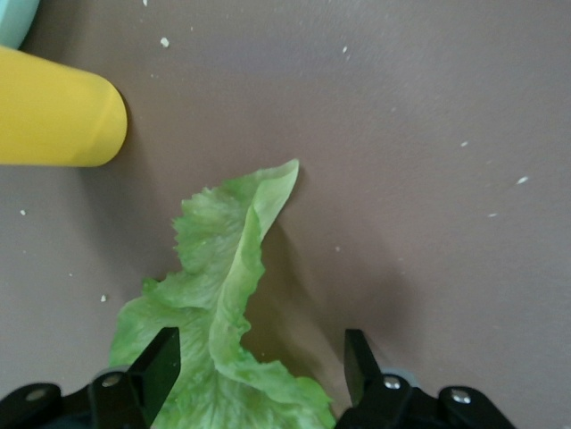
In a right-to-left scan of the image, is the yellow squeeze bottle located at x=62, y=113 met before or after the midpoint?
1: before
2: after
=> 2
Which is nearer to bumping into the bottom border of the picture: the yellow squeeze bottle located at x=62, y=113 or the lettuce?
1: the yellow squeeze bottle
2: the lettuce
=> 2
Would you be wrong to say the yellow squeeze bottle located at x=62, y=113 is in neither the centre nor the right of the picture?
1: yes
2: no
=> 2
